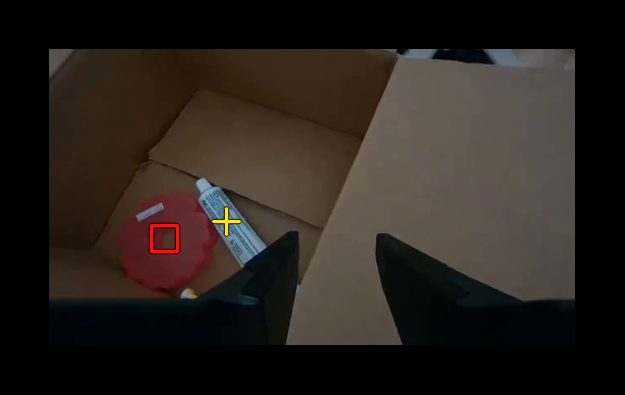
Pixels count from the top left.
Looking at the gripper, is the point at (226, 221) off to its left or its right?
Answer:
left
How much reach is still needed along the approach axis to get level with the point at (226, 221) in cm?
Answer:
about 20.2 centimetres
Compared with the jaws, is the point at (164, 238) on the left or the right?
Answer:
left
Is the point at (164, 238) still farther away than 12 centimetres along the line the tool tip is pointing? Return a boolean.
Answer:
true
